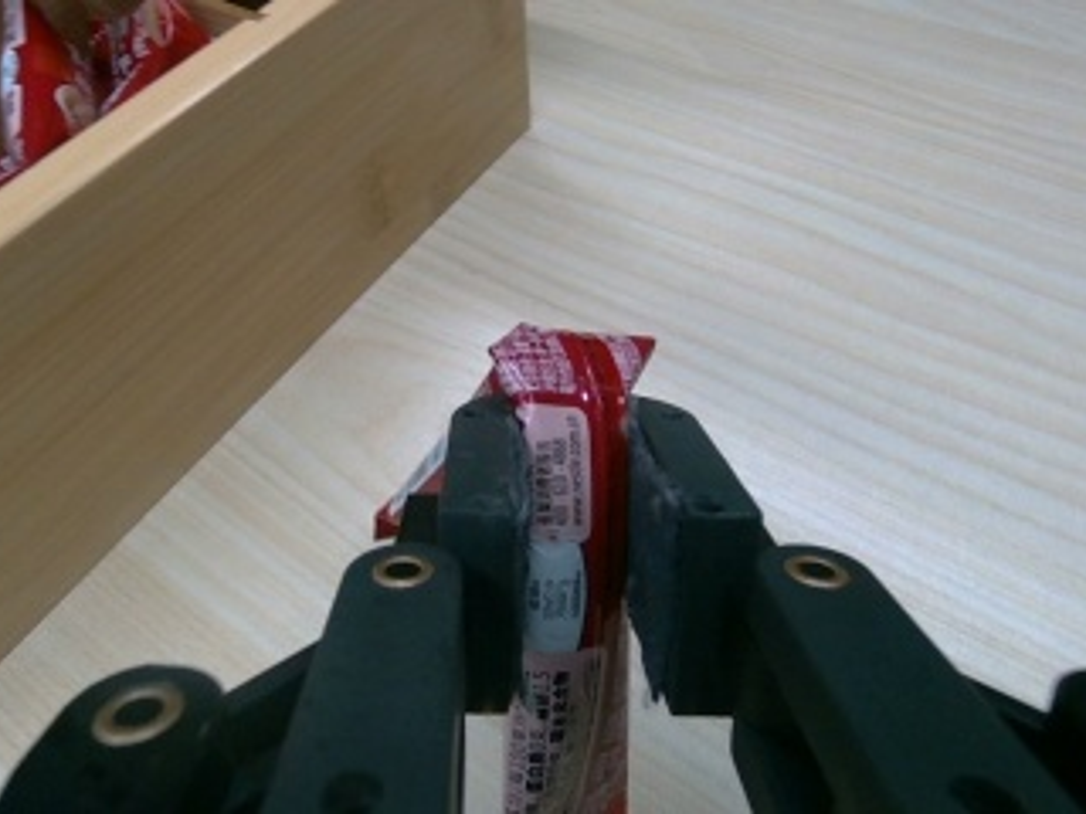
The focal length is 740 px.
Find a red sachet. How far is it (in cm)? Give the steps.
Location: (49, 89)
Opposite edges: (1, 84), (93, 84)
Size in the image = 93 - 1 = 92 px
Real size ≈ 1.9 cm
Distance from the camera = focal length · real size / size in the image = 740 · 1.9 / 92 = 15.3 cm
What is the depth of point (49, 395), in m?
0.137
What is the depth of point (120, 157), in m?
0.128
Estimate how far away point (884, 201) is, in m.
0.211
